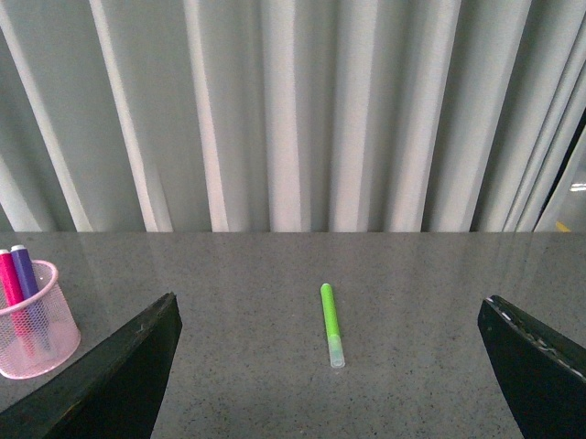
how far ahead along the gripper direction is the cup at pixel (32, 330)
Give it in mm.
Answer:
190mm
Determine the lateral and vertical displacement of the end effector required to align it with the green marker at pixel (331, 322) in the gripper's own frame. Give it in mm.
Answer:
right 39mm and down 261mm
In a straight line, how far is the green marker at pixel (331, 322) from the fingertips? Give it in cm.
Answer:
36.6cm
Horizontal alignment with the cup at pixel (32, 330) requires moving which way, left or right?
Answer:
left
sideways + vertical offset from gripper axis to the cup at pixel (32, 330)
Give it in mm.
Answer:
left 277mm and down 211mm
